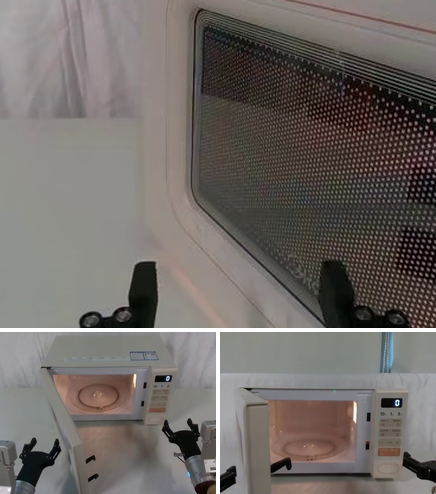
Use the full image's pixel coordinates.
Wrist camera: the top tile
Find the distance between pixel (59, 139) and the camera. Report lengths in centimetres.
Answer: 56.8 cm.
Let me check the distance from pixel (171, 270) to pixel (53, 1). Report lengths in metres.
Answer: 0.437 m.
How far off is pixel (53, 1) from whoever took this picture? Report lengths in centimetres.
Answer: 61.9 cm.
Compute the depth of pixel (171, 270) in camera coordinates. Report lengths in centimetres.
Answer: 36.4 cm.
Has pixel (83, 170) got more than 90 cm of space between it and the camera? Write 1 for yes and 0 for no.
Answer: 0
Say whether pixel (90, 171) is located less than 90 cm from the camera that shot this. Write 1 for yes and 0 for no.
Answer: 1
